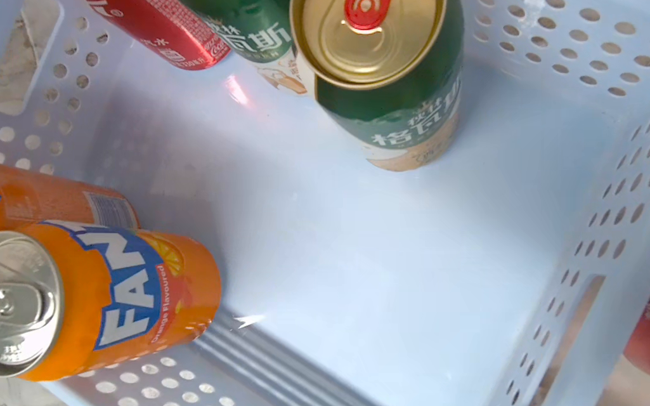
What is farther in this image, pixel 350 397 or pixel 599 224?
pixel 350 397

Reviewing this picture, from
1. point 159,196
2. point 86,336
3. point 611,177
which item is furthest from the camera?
point 159,196

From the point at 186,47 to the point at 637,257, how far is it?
25.4 cm

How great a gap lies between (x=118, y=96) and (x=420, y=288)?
24.1 centimetres

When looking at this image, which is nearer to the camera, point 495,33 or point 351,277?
point 495,33

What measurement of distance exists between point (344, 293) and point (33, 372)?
0.491 ft

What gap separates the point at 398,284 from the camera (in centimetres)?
24.6

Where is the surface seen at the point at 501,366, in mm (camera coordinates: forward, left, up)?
(223, -99, -86)

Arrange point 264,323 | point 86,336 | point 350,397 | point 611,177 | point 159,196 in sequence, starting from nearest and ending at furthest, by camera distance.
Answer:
point 86,336 → point 611,177 → point 350,397 → point 264,323 → point 159,196

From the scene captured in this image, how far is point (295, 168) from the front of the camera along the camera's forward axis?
0.275m

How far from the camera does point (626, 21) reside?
16.4 cm

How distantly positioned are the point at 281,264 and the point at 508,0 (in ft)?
0.592

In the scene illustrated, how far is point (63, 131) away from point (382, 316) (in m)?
0.236

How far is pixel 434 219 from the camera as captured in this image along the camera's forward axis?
24.4 cm

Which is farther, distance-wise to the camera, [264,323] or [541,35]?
[264,323]

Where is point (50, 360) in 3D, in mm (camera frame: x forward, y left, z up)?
(179, 108, -60)

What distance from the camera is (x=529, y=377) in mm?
184

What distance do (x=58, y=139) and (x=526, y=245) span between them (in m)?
0.300

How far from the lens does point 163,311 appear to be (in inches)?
8.72

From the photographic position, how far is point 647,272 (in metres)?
0.142

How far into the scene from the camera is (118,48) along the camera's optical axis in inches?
12.47

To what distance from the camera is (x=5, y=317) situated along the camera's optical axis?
0.597 ft

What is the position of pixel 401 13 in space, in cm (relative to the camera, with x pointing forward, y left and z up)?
(14.6, -2.7, 5.8)
